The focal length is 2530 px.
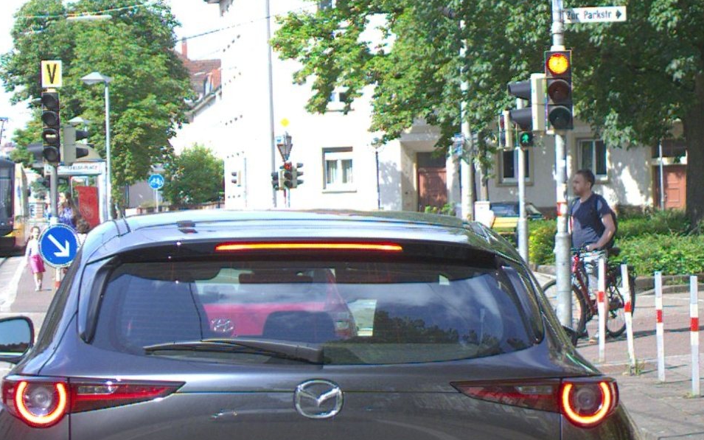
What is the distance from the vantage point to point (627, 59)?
47.5m

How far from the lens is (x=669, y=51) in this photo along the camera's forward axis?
47647 mm

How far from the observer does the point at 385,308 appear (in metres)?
8.24

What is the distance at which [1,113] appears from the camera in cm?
3851

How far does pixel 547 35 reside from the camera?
148 ft

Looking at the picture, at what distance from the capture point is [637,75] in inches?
1801

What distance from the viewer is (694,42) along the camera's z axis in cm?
4426

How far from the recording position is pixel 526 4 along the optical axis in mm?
45371
